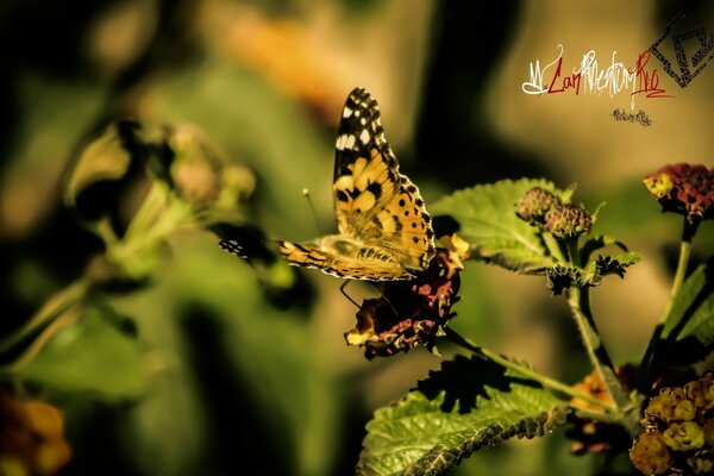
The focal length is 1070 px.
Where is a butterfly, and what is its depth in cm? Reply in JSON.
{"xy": [365, 207], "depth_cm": 21.2}
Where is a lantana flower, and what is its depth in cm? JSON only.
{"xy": [412, 306], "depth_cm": 17.6}
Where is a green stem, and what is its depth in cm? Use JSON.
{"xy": [594, 337], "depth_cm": 17.7}
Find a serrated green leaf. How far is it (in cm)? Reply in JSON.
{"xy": [499, 223], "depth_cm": 19.5}
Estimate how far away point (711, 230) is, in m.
0.21
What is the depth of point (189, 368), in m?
0.25
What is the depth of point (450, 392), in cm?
18.1
